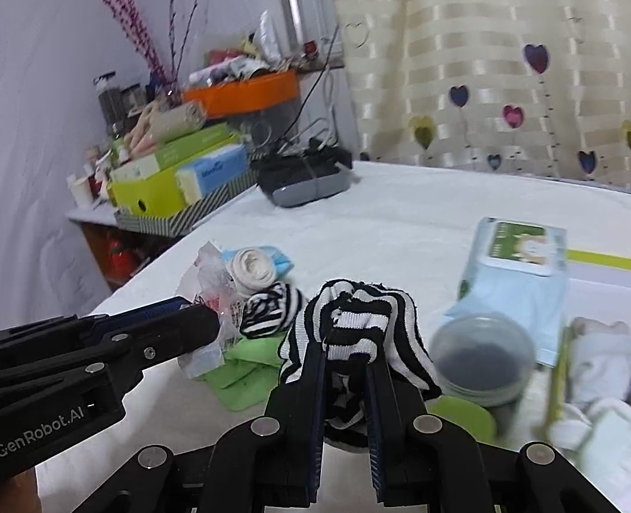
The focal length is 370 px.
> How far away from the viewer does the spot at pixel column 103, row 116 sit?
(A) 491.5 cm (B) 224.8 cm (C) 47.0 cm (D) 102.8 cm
D
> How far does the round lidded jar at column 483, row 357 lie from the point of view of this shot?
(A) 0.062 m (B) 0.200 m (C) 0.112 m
B
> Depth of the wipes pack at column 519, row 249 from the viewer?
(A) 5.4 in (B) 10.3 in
B
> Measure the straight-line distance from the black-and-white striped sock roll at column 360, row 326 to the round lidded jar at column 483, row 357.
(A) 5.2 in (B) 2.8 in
A
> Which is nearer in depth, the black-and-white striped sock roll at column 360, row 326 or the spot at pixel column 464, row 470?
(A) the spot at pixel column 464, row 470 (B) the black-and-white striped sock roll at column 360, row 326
A
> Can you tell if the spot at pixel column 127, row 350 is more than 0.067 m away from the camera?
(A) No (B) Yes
B
